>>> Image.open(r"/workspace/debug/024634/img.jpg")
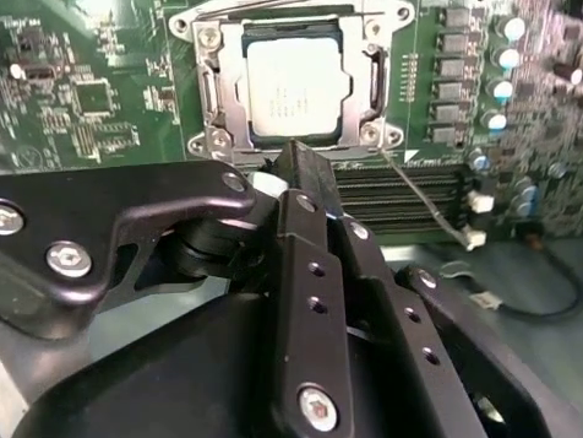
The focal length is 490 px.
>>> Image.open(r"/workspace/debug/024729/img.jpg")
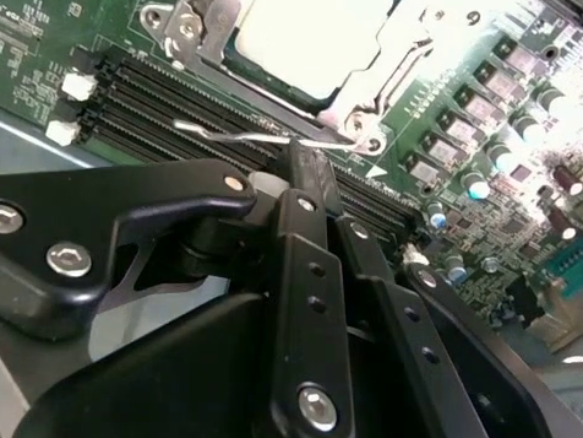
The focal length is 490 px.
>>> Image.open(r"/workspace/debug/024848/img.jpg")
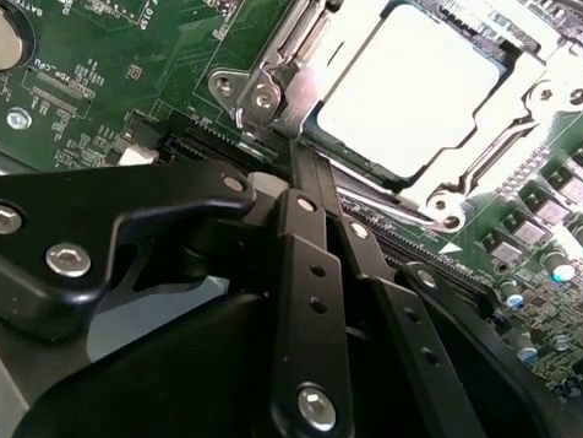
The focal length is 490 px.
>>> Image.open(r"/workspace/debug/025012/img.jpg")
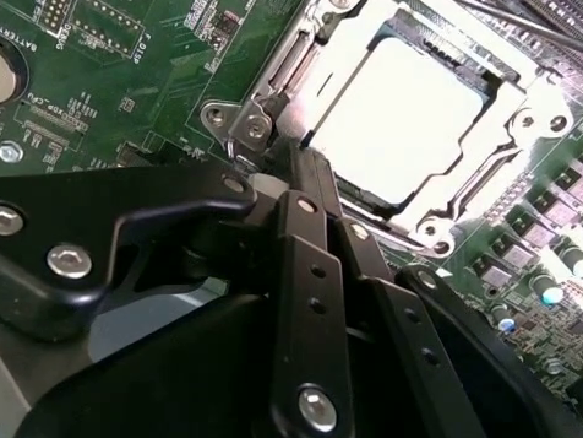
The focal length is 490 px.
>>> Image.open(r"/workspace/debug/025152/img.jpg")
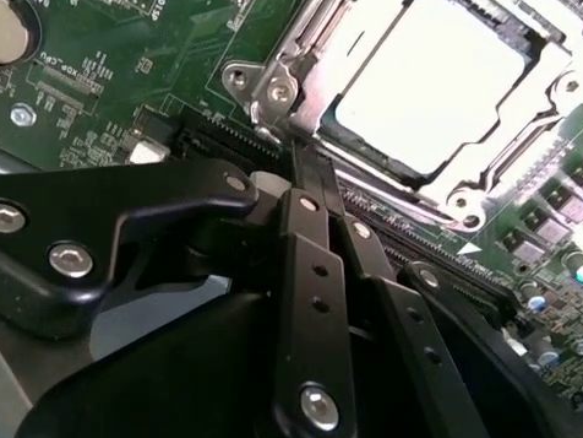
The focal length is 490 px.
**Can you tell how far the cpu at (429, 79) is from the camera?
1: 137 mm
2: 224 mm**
1

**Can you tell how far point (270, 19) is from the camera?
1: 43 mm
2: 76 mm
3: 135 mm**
3

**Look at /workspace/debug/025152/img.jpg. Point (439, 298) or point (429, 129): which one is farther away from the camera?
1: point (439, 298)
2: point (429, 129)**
2

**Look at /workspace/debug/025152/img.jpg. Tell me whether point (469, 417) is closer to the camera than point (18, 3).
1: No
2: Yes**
2

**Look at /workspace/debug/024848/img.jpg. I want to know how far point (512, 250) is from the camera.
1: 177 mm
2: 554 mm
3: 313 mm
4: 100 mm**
1

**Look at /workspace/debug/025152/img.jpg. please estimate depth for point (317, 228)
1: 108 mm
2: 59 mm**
1

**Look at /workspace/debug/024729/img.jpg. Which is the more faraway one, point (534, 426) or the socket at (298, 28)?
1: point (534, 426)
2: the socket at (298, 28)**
2

